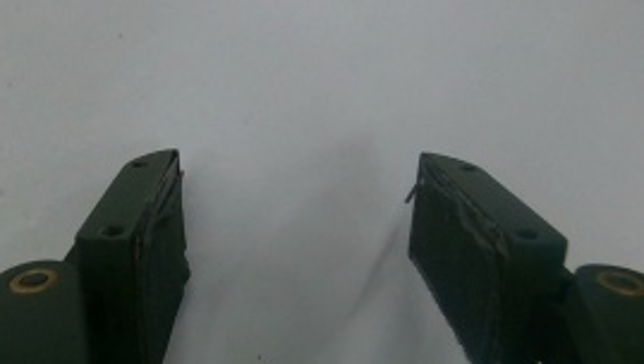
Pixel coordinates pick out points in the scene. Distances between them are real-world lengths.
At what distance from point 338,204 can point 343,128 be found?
18mm

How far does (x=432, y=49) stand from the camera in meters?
0.134

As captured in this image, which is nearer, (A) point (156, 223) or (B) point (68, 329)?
(B) point (68, 329)

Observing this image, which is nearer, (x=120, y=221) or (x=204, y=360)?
(x=120, y=221)

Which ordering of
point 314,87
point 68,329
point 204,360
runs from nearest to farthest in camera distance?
point 68,329, point 204,360, point 314,87

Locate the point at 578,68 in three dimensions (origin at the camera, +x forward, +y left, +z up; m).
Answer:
(0.144, -0.066, 0.029)

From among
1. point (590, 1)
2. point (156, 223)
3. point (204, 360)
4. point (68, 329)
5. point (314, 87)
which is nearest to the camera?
point (68, 329)

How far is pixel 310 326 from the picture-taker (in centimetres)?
10.9

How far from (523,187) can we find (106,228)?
0.327ft

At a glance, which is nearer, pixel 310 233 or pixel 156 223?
pixel 156 223

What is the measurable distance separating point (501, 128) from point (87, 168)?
0.321 ft

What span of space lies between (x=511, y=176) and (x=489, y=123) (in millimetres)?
14

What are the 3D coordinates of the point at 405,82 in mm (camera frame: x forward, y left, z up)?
(130, -20, 24)

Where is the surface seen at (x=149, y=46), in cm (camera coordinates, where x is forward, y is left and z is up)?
(11.5, 3.9, 3.1)

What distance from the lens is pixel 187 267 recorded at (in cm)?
10.5

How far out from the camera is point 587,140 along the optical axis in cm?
13.9

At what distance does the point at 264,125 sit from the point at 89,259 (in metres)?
0.059

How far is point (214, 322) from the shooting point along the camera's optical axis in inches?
4.11

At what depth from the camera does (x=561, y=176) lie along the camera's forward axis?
0.134 m

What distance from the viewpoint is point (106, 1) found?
0.115 meters

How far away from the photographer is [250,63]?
0.121m

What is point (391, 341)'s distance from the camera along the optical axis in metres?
0.113

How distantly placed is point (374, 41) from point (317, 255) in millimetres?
55
